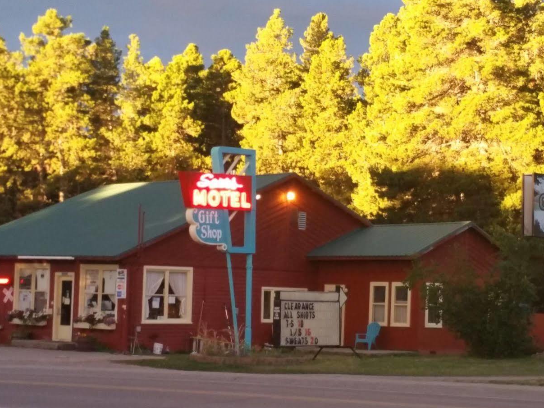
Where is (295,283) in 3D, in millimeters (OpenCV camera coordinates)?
(889, 3021, 40457)

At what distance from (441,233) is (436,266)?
3826mm

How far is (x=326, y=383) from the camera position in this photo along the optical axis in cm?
2329

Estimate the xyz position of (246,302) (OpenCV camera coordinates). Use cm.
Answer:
(-84, 324, 3526)

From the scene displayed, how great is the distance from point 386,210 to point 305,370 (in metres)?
25.3

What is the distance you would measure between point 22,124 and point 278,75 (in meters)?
16.0

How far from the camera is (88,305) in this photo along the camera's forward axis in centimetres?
3654

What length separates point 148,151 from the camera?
67.8m

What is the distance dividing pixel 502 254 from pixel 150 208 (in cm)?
1287

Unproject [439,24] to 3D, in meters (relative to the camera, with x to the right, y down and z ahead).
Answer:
(8.08, -8.66, 51.15)

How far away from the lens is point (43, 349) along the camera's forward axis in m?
35.9

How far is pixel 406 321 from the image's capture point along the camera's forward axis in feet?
124

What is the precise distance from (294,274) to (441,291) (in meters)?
8.10

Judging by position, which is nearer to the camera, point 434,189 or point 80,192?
point 434,189

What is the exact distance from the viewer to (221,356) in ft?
96.4

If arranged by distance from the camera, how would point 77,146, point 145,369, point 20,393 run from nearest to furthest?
point 20,393
point 145,369
point 77,146

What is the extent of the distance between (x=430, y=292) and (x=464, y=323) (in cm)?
144

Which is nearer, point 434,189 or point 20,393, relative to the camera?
point 20,393

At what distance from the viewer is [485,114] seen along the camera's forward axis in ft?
164

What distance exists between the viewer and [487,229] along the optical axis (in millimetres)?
47963

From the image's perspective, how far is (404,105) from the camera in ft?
172

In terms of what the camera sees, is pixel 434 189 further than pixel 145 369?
Yes

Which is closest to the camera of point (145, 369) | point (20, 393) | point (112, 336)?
point (20, 393)
